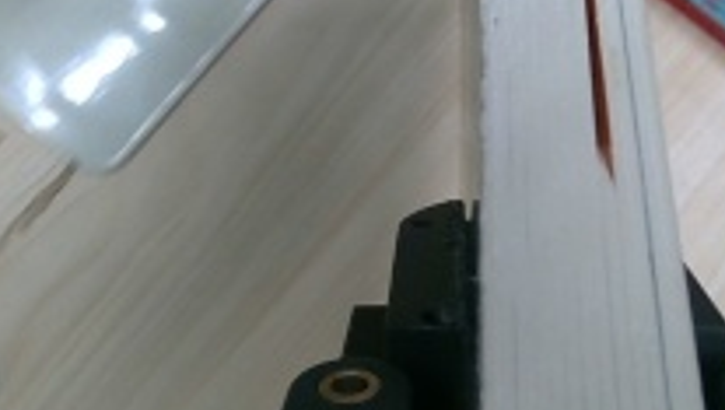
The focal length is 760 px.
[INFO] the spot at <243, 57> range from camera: 25.5 cm
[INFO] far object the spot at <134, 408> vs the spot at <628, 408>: the spot at <134, 408>
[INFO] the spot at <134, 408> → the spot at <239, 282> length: 4.8 cm
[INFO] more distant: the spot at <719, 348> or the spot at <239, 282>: the spot at <239, 282>
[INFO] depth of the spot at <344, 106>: 25.3 cm
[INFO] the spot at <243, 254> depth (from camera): 24.5 cm
